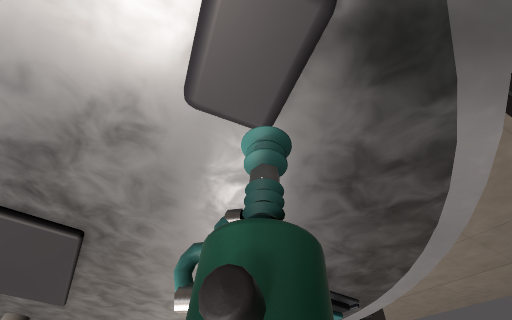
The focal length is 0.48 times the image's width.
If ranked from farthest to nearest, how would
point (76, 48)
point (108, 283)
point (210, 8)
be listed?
point (108, 283) → point (76, 48) → point (210, 8)

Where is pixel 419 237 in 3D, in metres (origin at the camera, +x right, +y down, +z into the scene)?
(0.258, 0.122, 0.400)

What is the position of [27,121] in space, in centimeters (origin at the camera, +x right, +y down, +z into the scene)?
(-25.5, -4.3, 28.3)

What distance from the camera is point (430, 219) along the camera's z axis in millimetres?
366

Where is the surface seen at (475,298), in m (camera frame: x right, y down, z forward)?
(2.511, 1.585, 2.895)

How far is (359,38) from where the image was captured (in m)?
0.205

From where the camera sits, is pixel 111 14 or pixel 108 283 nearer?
pixel 111 14

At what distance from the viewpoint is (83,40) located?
21.8 centimetres

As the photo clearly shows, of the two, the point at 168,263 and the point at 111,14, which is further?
the point at 168,263

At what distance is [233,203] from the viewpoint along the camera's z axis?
1.198ft

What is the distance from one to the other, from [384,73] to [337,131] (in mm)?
70

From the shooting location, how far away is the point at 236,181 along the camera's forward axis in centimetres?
33.2

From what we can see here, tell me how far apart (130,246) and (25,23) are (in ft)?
1.255

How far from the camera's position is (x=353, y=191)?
0.333m

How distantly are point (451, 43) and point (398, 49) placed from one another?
0.040 meters

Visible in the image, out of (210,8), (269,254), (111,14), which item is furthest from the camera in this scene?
(111,14)

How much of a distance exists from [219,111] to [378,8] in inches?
5.81

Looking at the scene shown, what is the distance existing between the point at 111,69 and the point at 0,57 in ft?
0.333

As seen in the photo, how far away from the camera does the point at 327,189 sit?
333mm

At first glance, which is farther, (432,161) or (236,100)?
(432,161)

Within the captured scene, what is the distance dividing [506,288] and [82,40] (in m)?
3.994

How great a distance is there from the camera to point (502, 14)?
0.189 meters

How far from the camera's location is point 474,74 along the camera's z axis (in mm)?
220
